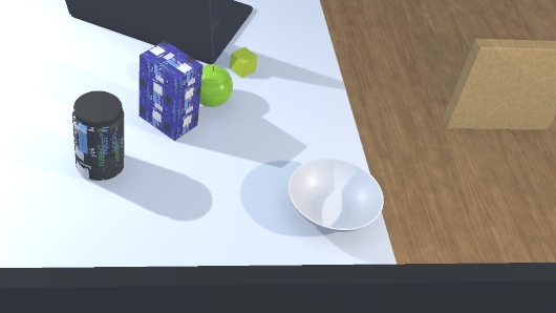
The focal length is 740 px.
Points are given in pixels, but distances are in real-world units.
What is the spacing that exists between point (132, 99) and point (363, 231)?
521mm

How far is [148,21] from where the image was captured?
59.55 inches

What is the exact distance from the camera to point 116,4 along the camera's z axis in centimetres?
150.6

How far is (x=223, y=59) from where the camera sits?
5.177 feet

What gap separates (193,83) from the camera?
1.326m

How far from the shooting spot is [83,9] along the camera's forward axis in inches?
61.75

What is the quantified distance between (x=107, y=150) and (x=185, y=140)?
193mm

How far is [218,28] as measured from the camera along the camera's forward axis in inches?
64.23

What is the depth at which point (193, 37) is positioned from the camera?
4.916 feet

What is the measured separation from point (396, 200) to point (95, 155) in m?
1.562

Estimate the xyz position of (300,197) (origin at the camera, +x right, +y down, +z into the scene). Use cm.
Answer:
(3.9, 7.3, 131.0)

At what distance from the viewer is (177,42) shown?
60.44 inches

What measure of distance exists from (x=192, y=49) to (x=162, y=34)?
0.071 m

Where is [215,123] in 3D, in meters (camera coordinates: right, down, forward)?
(-0.121, -0.064, 1.434)
